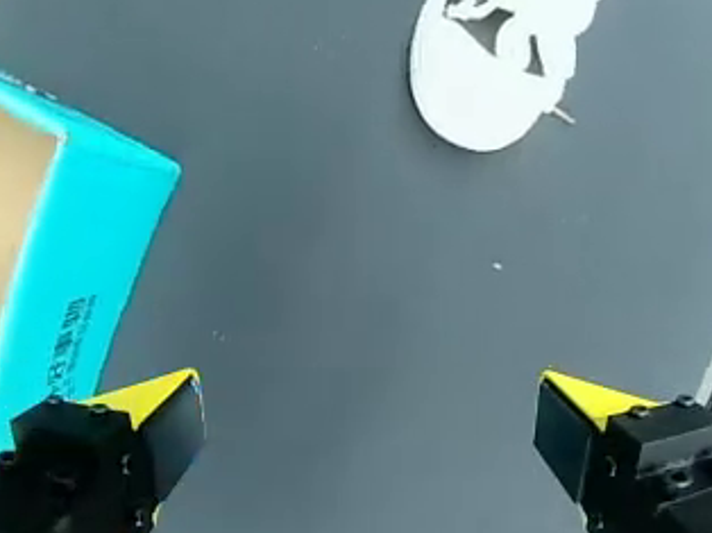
the spot at pixel (384, 384) camera distance - 32.2 cm
depth order the spot at pixel (554, 71) vs the spot at pixel (327, 481) - farther - the spot at pixel (327, 481)
the spot at pixel (595, 100) distance from lens - 30.1 cm
